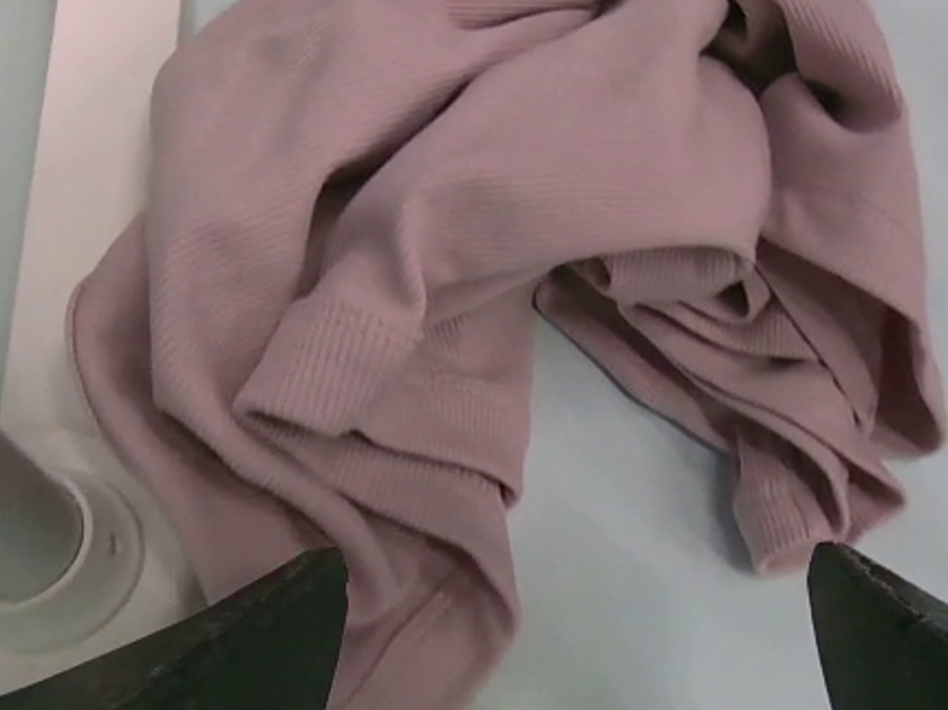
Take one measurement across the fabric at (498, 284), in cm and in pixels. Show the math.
Physical span ~ 18.9 cm
Opposite edges: (136, 468), (893, 85)
Span in the image = sqrt((893 - 136)**2 + (468 - 85)**2) = 848 px
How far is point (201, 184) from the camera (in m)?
0.162
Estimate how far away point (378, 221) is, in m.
0.159
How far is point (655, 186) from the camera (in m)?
0.170
